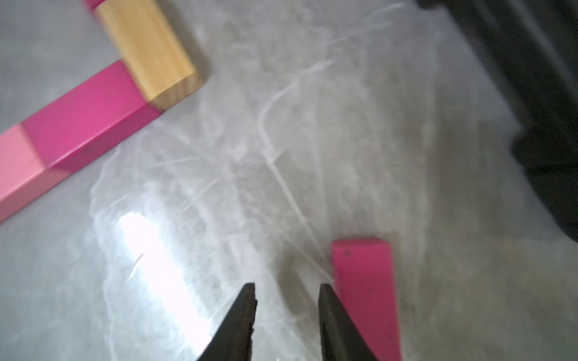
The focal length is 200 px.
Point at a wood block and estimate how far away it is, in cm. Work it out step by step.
Pixel: (135, 23)
Opposite edges: (124, 61), (174, 32)
Apparent size = √((174 - 124)² + (61 - 32)²) = 58 px
Actual size ≈ 3.1 cm
Depth = focal length · actual size / apparent size = 200 · 3.1 / 58 = 10.7 cm
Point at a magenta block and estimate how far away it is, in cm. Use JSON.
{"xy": [103, 110], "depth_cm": 10.7}
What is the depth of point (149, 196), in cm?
11.9
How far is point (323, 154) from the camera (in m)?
0.123
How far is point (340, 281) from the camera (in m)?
0.106
